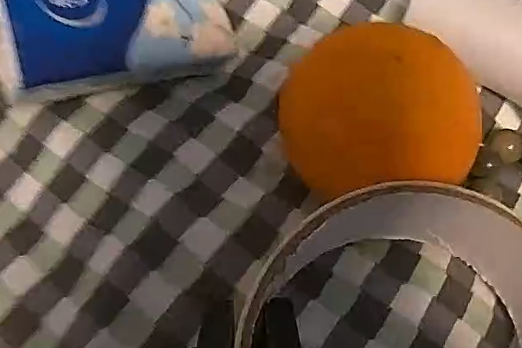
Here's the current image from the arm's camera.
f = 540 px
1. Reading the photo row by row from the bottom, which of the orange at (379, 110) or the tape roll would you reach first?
the tape roll
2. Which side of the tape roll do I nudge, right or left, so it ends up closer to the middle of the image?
right
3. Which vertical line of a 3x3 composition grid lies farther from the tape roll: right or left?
left
